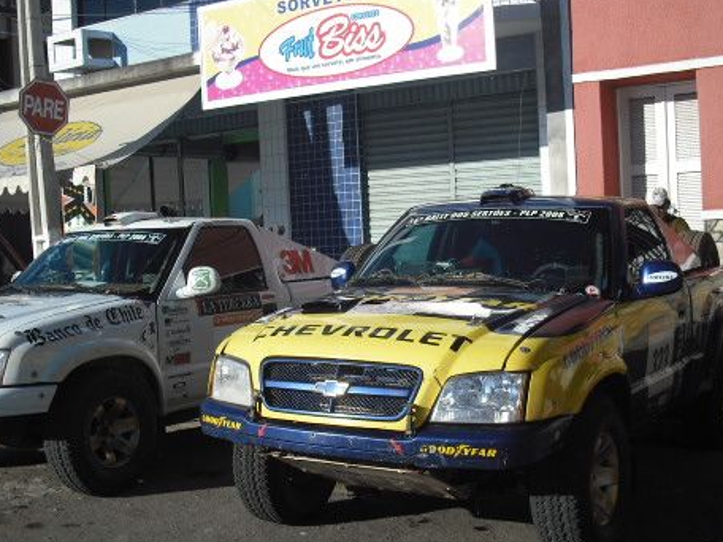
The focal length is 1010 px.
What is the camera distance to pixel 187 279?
6.57 meters

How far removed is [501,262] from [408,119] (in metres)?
8.64

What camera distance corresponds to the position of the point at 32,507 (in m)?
5.86

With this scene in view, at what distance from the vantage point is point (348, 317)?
4.92 meters

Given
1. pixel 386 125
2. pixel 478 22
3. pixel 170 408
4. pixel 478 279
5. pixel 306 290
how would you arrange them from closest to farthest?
pixel 478 279
pixel 170 408
pixel 306 290
pixel 478 22
pixel 386 125

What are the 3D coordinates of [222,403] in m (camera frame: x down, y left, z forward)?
(0.65, 0.68, 4.91)

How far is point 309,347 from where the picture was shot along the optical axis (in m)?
4.64

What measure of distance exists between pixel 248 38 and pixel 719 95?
5891 mm

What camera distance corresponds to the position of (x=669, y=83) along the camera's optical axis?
39.8 ft

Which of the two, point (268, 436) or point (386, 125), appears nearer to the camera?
point (268, 436)

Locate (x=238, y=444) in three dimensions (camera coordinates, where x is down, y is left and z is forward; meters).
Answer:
(0.86, 0.61, 4.97)

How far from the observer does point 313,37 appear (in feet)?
41.5

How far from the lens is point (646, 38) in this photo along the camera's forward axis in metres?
11.7

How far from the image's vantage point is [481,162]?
1345 centimetres

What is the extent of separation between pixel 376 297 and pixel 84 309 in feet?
6.35

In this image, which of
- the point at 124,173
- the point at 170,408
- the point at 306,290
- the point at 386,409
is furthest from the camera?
the point at 124,173

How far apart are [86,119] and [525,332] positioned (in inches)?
479

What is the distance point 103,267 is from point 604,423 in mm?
3740

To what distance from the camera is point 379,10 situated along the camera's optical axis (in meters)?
12.1

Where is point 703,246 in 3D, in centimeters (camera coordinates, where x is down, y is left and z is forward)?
(-19, -263, 792)

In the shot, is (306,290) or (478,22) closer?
(306,290)

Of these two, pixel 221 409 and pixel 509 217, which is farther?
pixel 509 217

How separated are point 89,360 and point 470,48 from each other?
267 inches
